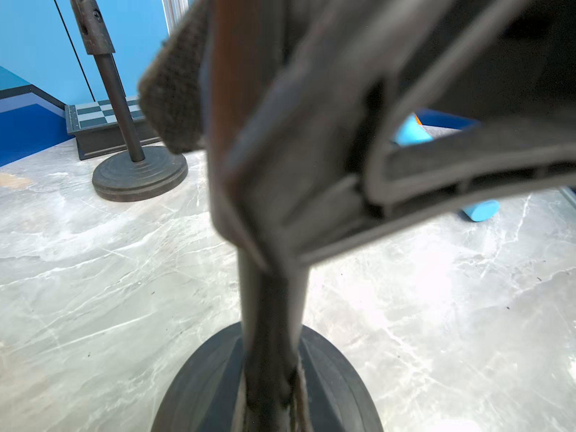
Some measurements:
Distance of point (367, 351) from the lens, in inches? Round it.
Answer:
6 inches
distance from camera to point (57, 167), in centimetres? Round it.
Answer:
32 centimetres
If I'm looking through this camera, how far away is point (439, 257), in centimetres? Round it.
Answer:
23 centimetres
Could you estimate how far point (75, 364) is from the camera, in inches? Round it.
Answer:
6 inches
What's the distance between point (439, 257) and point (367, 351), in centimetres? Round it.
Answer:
12 centimetres
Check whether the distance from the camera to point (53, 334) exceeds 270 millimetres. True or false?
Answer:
false
